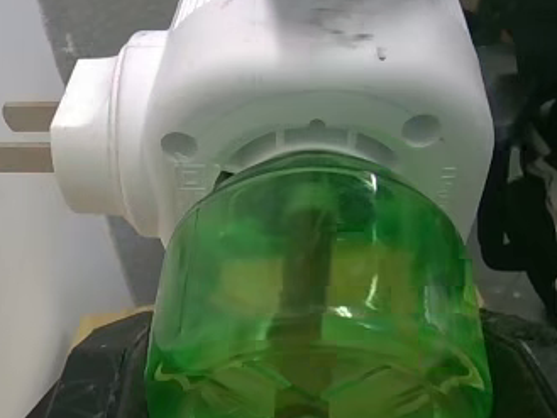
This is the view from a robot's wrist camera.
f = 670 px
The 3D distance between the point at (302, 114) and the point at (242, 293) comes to 30mm.
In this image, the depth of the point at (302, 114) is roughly 93mm.
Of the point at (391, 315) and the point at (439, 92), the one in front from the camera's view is the point at (391, 315).
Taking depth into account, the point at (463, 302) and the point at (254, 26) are 46mm apart.
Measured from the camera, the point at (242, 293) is 73mm away.
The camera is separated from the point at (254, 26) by 94mm.
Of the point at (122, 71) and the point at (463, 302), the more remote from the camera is the point at (122, 71).
